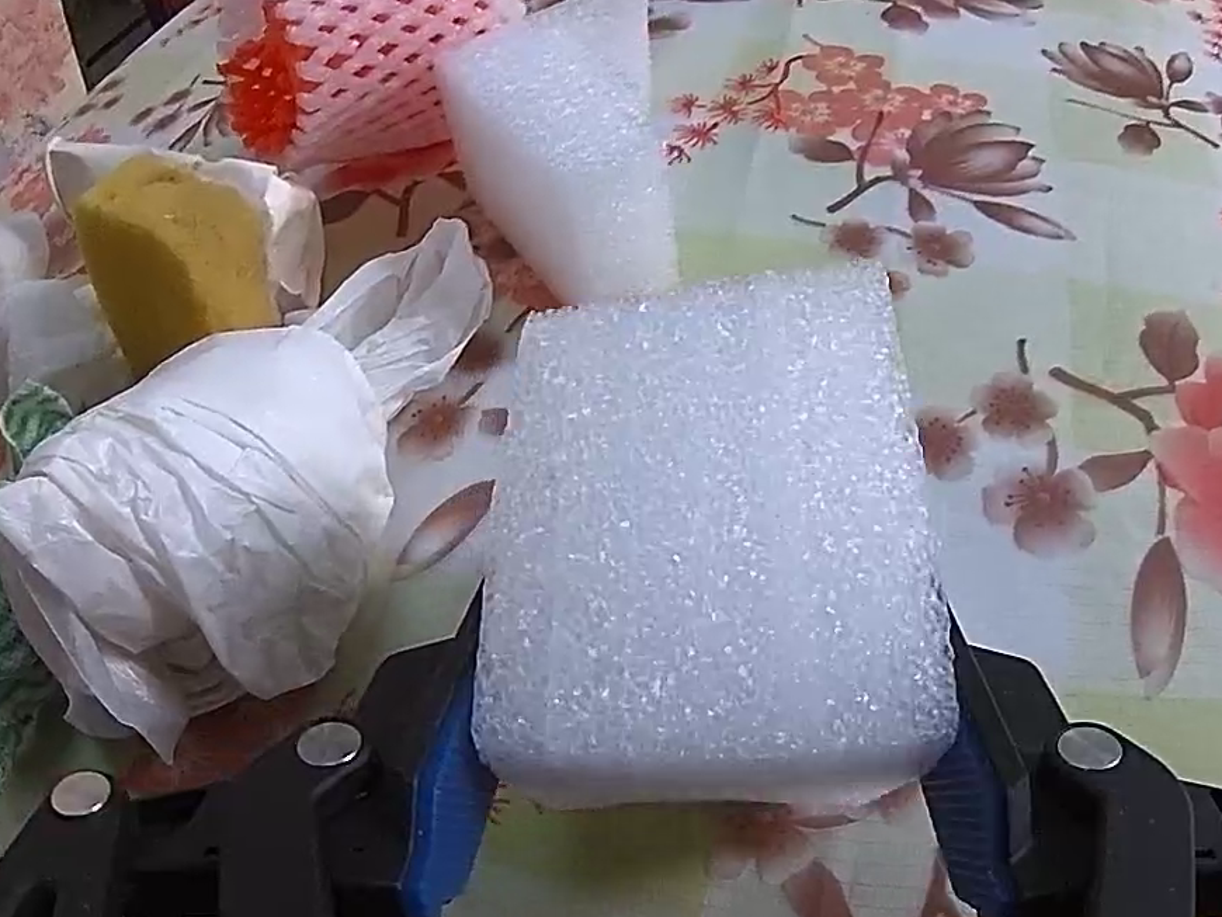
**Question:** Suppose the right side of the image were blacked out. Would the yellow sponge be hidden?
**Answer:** No.

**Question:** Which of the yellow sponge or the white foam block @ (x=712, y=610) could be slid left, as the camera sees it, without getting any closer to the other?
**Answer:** The yellow sponge.

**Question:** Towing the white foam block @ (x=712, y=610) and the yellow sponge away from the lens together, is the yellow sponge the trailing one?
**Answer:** No.

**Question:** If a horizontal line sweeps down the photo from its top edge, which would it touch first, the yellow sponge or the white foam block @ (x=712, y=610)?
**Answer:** The yellow sponge.

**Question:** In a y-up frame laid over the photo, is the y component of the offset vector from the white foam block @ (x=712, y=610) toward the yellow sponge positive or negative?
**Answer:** Positive.

